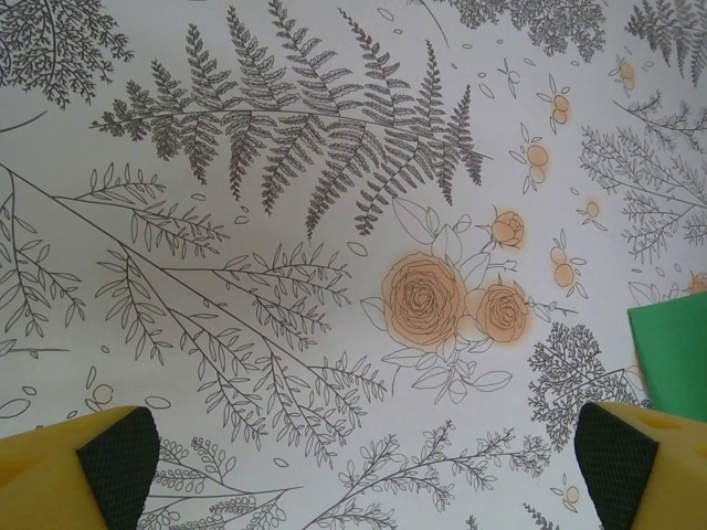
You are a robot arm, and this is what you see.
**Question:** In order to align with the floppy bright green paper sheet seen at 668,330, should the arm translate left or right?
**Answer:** right

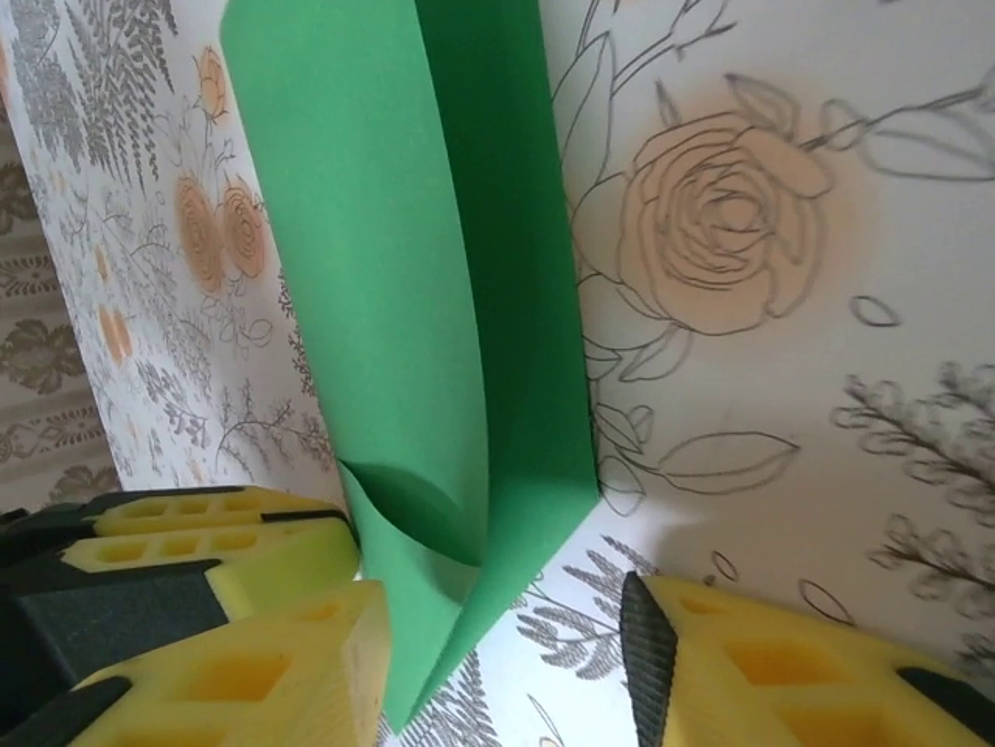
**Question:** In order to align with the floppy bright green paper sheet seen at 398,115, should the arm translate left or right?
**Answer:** left

